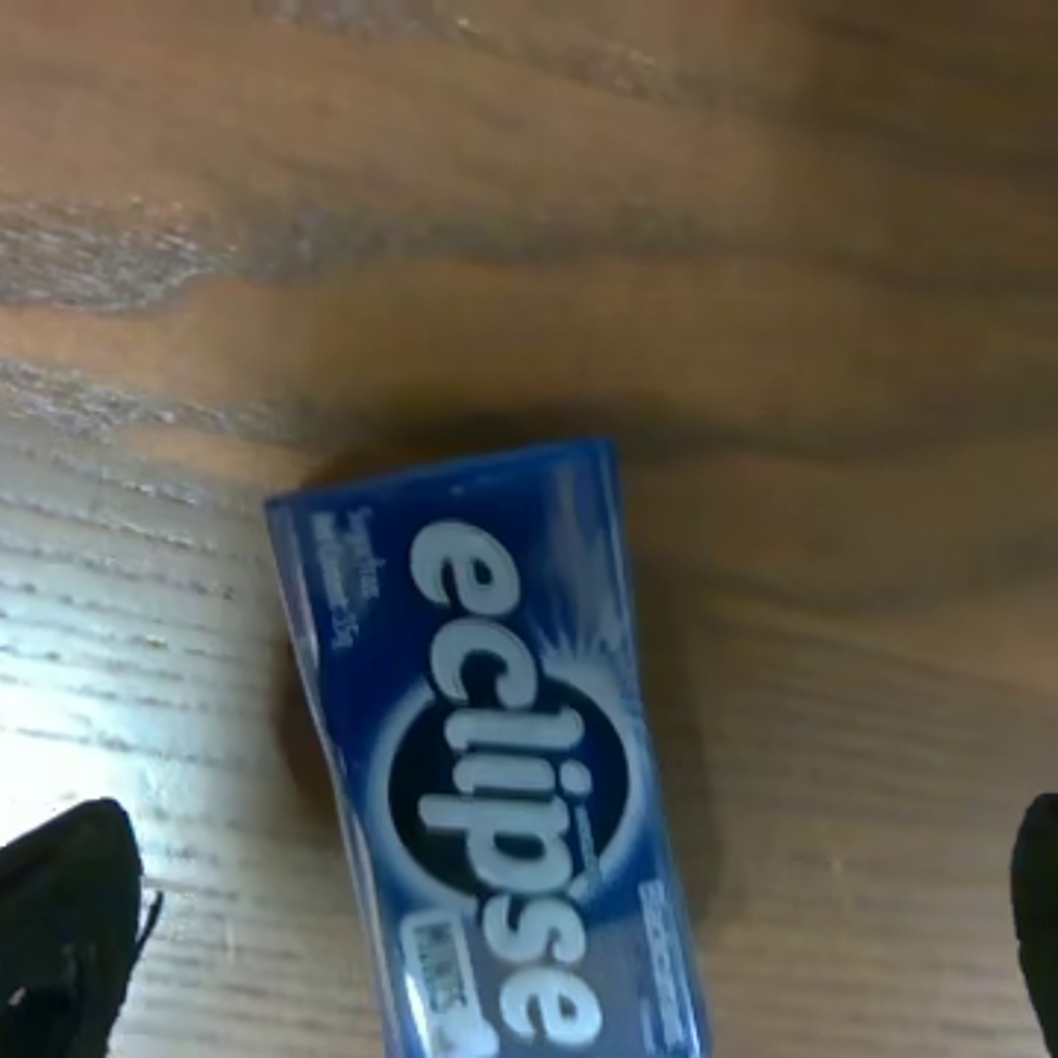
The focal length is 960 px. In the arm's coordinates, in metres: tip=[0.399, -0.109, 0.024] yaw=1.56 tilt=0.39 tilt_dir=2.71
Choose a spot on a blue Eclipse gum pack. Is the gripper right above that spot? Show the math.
Blue Eclipse gum pack: pixel (498, 771)
Spot straight below the gripper: (542, 828)
Gap right in the picture: about -0.004 m
Gap up in the picture: about 0.007 m
Picture right, in the arm's axes = (cos(yaw), sin(yaw)) = (cos(1.56), sin(1.56)) = (0.011, 1.000)
Picture up, in the arm's axes = (-sin(yaw), cos(yaw)) = (-1.000, 0.011)
Move = gap right * picture right + gap up * picture up = -0.004 * (0.011, 1.000) + 0.007 * (-1.000, 0.011) = (-0.007, -0.004) m
New position = tip + move = (0.399, -0.109) + (-0.007, -0.004) = (0.392, -0.113) m
Distance to move = sqrt((-0.007)^2 + (-0.004)^2) = 0.008 m
Lined up (within 0.02 m)? 0.008 < 0.02, so yes
